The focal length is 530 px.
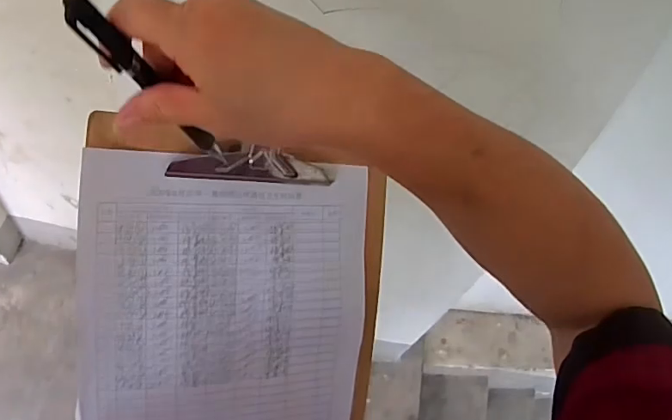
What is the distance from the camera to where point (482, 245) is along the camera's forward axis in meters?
0.288

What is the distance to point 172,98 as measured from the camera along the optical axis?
24.6 cm

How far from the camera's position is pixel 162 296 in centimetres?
32.9

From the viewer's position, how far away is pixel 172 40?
22.3cm

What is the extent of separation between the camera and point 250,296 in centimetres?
36.0

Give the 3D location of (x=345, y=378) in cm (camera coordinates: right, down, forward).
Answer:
(1.1, 13.2, 40.3)

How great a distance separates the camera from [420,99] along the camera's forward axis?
0.808 ft

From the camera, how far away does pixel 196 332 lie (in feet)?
1.119

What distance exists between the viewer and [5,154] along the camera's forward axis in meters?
1.144

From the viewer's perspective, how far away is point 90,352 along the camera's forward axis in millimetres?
308
